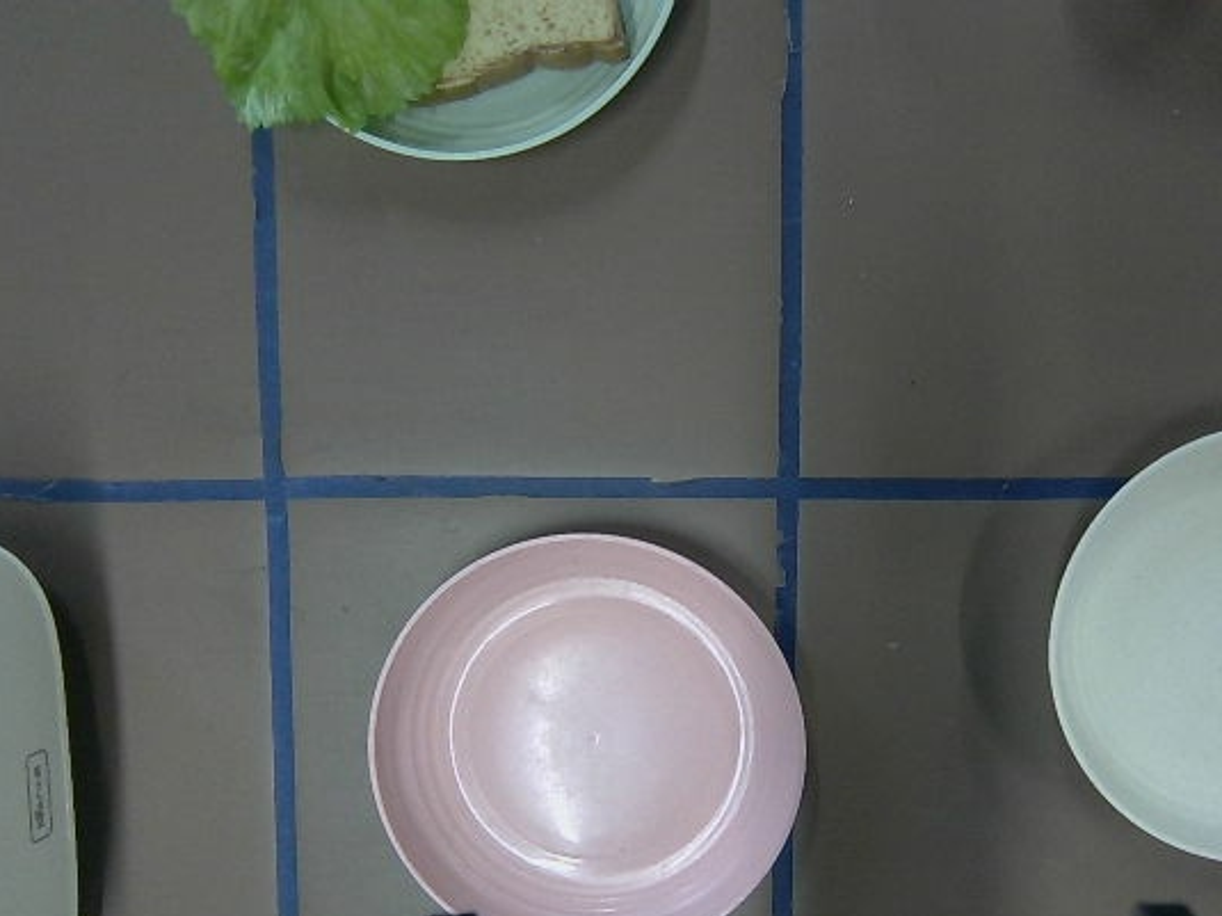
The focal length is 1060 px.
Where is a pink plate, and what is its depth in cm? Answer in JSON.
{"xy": [590, 743], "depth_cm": 51.6}
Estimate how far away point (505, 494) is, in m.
0.506
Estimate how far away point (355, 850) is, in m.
0.524
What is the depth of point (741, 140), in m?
0.486
